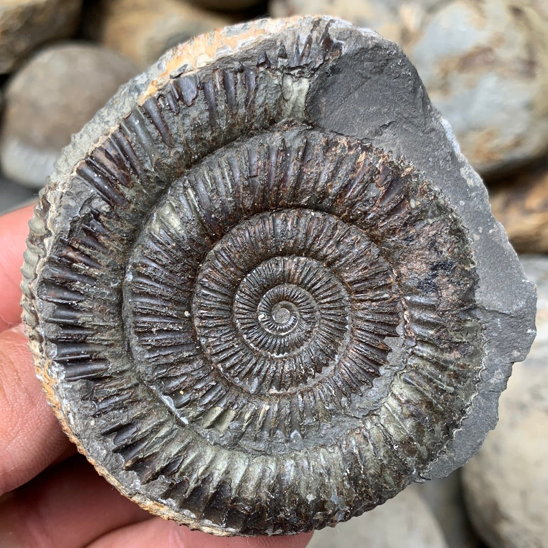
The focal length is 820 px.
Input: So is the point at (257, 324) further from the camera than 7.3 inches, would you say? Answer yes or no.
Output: no
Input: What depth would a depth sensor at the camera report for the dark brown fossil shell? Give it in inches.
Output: 5
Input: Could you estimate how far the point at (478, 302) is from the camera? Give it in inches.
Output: 5
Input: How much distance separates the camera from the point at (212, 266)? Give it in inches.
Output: 5
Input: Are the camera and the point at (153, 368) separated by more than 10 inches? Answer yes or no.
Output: no
